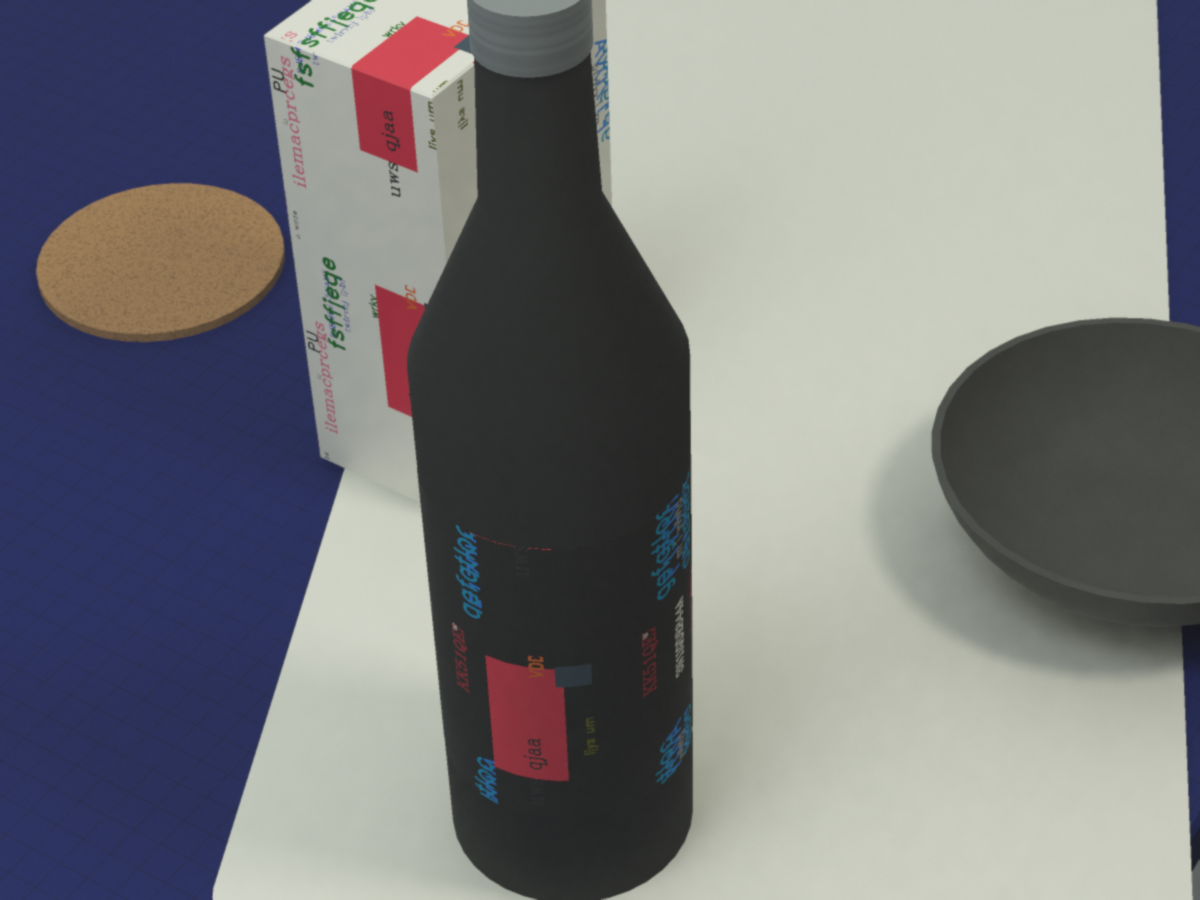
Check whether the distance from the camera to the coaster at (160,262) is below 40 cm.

nope

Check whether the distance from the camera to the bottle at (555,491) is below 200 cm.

yep

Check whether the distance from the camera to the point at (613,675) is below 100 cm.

yep

